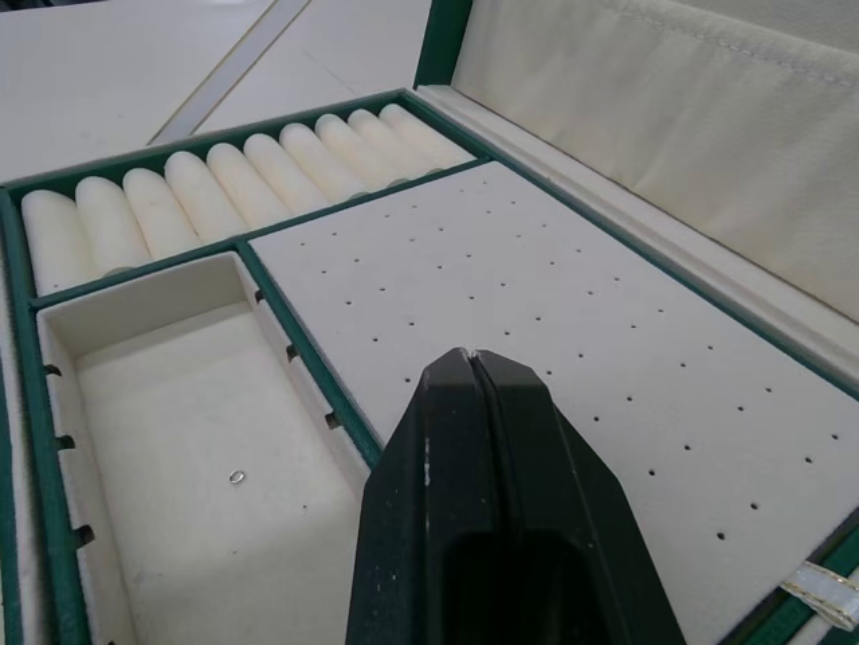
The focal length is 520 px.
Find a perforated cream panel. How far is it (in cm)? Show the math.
Pixel: (564, 323)
Edges: (317, 220), (810, 549)
Apparent span = sqrt((810 - 317)**2 + (549 - 220)**2) = 593 px
Real span ~ 12.7 cm
Distance = focal length * real span / apparent span = 520 * 12.7 / 593 = 11.1 cm
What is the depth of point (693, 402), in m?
0.109
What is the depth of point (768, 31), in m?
0.131
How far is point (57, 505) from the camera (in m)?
0.088
